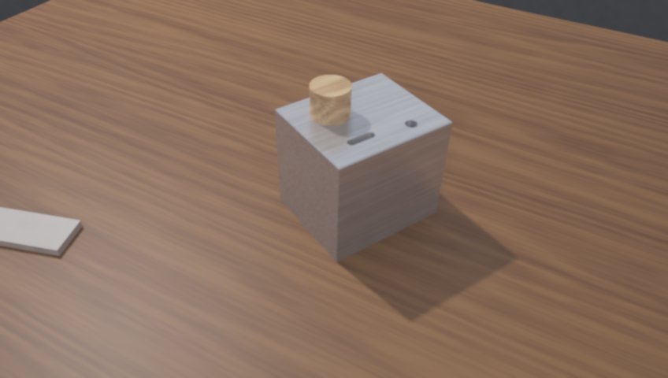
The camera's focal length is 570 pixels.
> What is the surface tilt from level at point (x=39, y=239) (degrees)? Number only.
0
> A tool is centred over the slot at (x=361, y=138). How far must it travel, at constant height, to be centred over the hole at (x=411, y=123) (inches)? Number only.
1.1
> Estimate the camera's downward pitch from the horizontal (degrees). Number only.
41
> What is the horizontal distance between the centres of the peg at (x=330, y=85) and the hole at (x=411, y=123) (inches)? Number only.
1.6
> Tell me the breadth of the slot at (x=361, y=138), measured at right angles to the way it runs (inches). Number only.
0.2
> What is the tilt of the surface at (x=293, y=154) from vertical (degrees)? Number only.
0
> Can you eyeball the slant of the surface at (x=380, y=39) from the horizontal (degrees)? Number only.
0
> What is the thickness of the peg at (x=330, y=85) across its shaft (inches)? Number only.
0.8
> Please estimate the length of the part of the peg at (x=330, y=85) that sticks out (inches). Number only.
0.6
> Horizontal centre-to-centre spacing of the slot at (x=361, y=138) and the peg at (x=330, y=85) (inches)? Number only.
1.0
